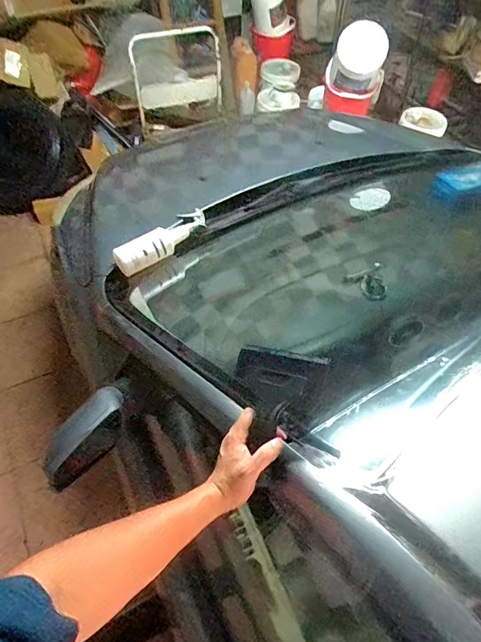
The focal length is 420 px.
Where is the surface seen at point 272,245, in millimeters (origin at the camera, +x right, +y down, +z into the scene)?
(215, -503, 2814)

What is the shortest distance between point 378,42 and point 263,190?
142.4cm

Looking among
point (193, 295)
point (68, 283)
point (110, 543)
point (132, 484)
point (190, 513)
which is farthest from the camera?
point (193, 295)

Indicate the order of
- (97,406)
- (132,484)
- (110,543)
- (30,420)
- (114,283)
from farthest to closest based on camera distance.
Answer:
1. (30,420)
2. (114,283)
3. (132,484)
4. (97,406)
5. (110,543)

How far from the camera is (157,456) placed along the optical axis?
3.380 ft

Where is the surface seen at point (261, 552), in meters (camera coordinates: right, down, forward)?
(0.052, 0.577, 1.053)

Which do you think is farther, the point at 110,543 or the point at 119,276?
the point at 119,276

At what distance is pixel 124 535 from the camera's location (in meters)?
0.429

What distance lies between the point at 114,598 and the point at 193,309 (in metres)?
2.331

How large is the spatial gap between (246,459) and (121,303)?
88.1 centimetres

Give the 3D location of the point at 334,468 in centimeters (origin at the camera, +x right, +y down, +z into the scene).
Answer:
(12.2, 19.0, 54.4)

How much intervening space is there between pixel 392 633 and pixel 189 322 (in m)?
2.295

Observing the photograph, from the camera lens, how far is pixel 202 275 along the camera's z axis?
276.3cm

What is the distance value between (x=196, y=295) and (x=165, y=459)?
6.098ft

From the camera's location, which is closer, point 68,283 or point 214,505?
point 214,505

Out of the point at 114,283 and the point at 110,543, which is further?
the point at 114,283

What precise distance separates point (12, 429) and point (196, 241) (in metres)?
1.655

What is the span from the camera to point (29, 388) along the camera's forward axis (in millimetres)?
2403

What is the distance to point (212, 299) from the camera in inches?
112.32

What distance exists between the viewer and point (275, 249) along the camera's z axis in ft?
9.294

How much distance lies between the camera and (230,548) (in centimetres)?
105.0

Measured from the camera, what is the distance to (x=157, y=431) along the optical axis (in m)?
1.029

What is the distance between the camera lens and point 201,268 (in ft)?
8.953
